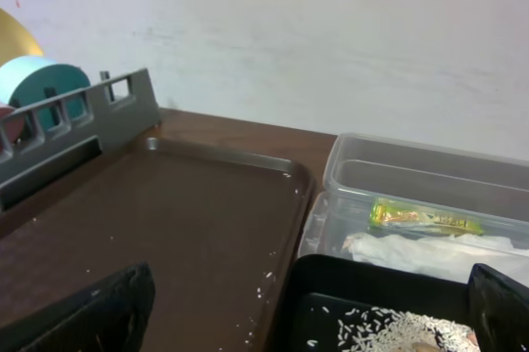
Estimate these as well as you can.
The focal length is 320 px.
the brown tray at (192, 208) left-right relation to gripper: left
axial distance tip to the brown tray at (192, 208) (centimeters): 25.7
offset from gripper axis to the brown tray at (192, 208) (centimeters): left: 13.8 / down: 12.5
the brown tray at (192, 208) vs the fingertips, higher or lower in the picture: higher
